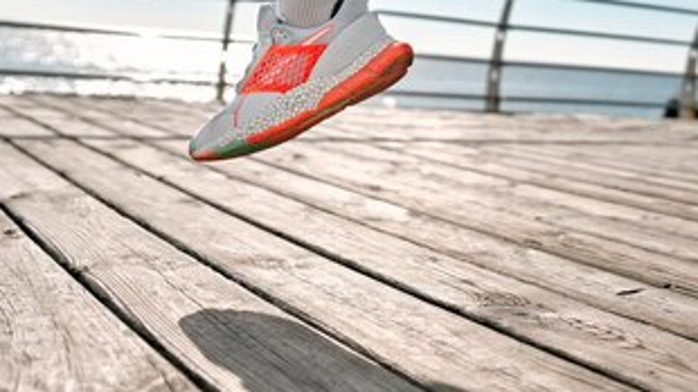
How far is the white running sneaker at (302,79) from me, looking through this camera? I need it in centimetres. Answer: around 141.0 cm
